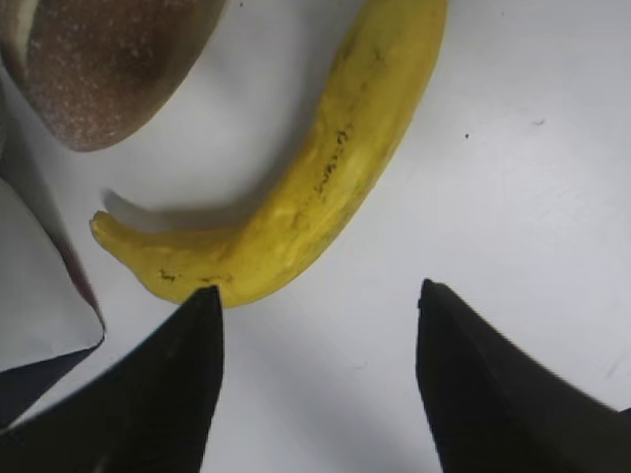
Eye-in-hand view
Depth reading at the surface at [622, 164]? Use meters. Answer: 0.206 meters
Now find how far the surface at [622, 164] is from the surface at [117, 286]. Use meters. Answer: 0.265 meters
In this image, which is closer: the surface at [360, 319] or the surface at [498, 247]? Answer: The surface at [498, 247]
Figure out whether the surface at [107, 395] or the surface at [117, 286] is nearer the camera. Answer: The surface at [107, 395]
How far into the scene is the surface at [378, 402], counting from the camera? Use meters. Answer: 0.289 meters
